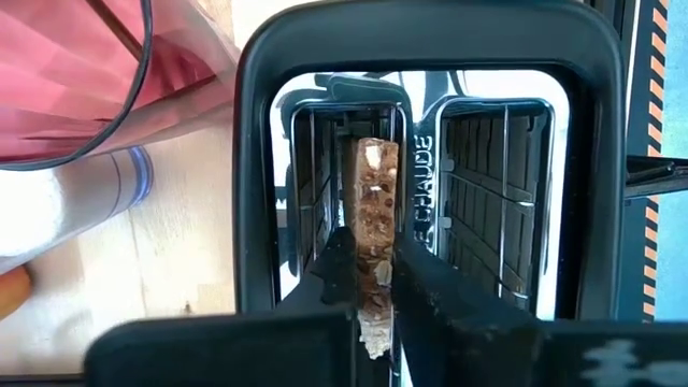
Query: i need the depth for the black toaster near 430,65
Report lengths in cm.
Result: 9.7
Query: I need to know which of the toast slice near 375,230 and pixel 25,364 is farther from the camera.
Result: pixel 25,364
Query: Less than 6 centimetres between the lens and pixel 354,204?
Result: No
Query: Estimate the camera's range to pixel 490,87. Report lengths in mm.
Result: 99
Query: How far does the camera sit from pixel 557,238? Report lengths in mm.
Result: 105
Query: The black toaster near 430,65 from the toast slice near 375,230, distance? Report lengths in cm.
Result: 4.9
